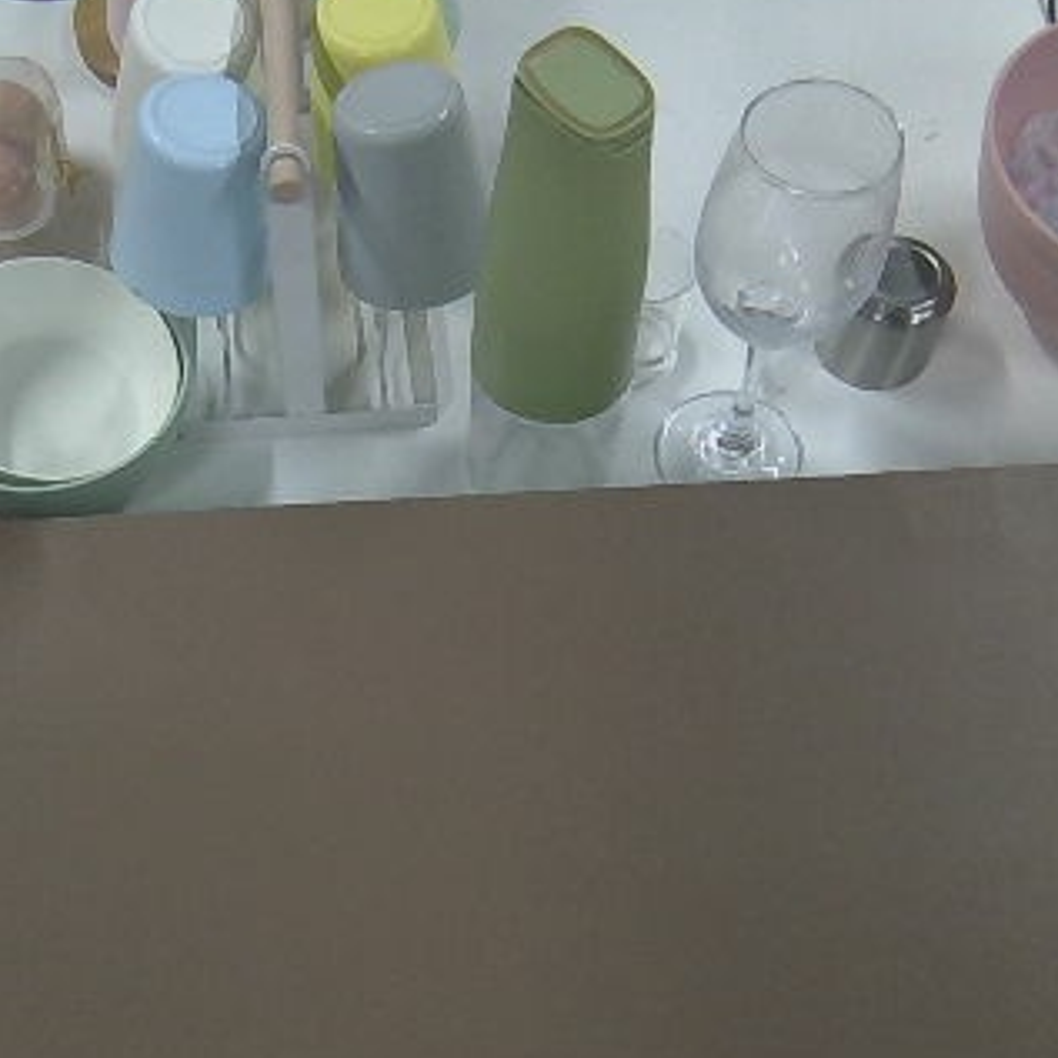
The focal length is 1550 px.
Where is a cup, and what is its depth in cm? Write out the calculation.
Position in the image: (188, 215)
Edge pixels: (188, 75), (188, 315)
Size in the image = 315 - 75 = 240 px
Actual size: about 10.2 cm
Distance from the camera = focal length * actual size / size in the image = 1550 * 10.2 / 240 = 65.9 cm
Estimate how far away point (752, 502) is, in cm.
61.9
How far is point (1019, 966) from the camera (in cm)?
52.8
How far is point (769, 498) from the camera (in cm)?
62.0
